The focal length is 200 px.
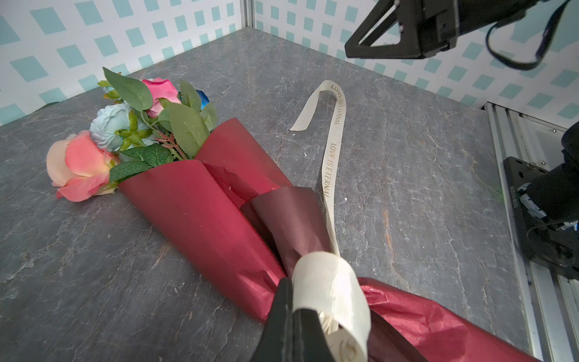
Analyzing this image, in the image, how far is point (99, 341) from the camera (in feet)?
0.565

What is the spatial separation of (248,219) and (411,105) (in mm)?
451

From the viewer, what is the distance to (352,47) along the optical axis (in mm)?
233

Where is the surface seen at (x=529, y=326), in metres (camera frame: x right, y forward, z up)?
(0.252, 0.216, -0.153)

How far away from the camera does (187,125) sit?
243 mm

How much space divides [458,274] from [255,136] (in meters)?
0.329

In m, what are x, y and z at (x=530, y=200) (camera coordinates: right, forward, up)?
(0.349, 0.298, -0.036)

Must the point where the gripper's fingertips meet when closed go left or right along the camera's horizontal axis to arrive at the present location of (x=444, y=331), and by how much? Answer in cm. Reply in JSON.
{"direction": "right", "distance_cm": 12.6}

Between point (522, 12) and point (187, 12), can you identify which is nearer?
point (522, 12)

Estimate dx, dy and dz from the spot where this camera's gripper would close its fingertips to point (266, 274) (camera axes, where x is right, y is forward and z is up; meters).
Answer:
(-0.022, 0.074, -0.026)

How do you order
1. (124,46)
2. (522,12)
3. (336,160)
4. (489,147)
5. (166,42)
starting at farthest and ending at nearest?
(166,42), (124,46), (489,147), (336,160), (522,12)

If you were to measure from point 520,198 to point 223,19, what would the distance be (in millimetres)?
790

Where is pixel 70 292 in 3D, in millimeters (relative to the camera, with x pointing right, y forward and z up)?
(-209, 189, -103)

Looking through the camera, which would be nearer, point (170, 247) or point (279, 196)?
point (279, 196)

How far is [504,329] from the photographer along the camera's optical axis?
210mm

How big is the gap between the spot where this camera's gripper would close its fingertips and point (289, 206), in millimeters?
93

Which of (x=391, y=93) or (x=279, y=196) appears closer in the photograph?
(x=279, y=196)

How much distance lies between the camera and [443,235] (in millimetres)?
268

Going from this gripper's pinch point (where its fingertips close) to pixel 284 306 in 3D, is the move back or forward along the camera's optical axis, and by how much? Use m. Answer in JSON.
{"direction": "back", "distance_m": 0.020}

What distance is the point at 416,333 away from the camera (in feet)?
0.546

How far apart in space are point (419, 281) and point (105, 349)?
0.308m

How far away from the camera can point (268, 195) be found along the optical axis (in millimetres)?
186

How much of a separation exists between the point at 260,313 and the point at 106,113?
10.51 inches

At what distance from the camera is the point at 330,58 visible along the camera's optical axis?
57.3 cm

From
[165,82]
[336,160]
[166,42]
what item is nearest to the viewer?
[165,82]

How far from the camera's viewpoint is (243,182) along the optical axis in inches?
7.76

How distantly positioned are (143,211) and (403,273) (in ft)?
0.967
